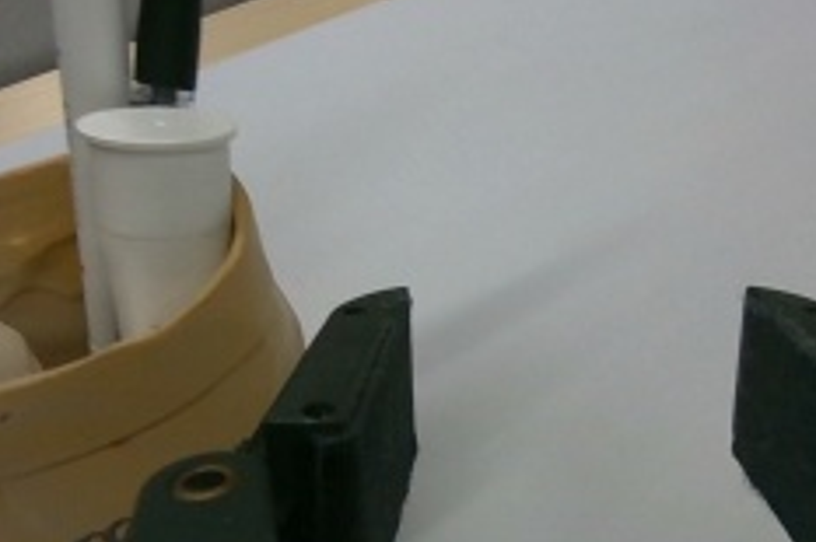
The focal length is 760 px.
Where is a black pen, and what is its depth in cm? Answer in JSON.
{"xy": [166, 57], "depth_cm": 14.7}
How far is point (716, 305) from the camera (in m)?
0.223
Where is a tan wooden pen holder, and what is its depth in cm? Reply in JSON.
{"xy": [57, 438], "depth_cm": 12.9}
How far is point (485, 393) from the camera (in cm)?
20.9
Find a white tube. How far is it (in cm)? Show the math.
Location: (162, 145)
Endpoints: (101, 228), (228, 203)
Apparent span = sqrt((228 - 101)^2 + (228 - 203)^2) = 129 px
True span ≈ 2.2 cm
Distance from the camera = focal length * true span / apparent span = 760 * 2.2 / 129 = 13.0 cm
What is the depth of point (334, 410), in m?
0.075
